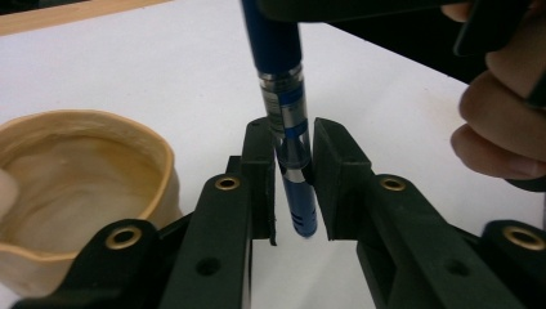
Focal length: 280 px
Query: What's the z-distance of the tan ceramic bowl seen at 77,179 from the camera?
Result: 146 mm
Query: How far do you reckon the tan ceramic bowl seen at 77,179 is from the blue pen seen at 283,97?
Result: 133 mm
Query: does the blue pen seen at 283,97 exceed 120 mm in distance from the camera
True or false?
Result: False
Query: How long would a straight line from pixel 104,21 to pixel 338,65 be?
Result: 290 mm
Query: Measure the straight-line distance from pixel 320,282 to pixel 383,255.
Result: 103 mm
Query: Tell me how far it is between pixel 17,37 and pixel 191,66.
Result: 178 mm
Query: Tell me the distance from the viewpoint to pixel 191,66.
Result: 299 mm
